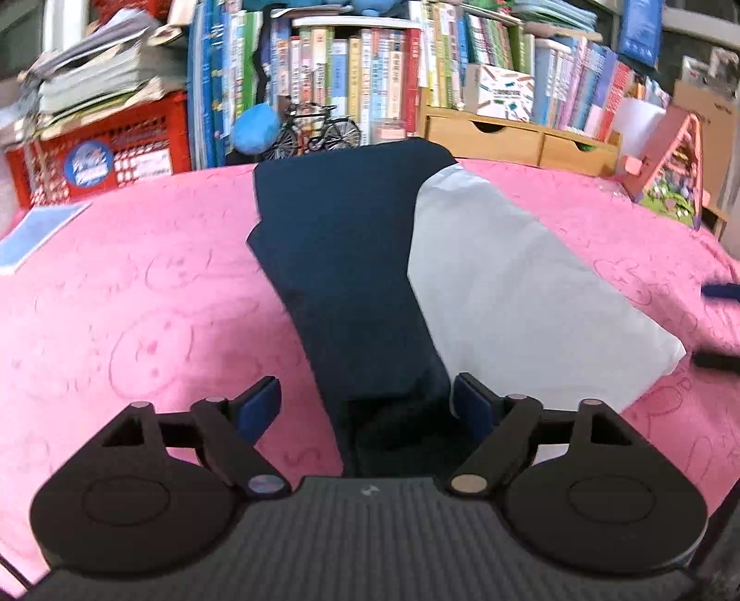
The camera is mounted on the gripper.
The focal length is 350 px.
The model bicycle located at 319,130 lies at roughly 503 mm from the camera.
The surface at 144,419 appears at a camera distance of 72 mm.
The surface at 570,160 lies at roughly 571 mm from the camera.
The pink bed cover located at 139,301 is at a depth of 220 mm.
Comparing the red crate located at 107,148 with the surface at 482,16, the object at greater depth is the surface at 482,16.
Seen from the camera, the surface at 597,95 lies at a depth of 532 mm.
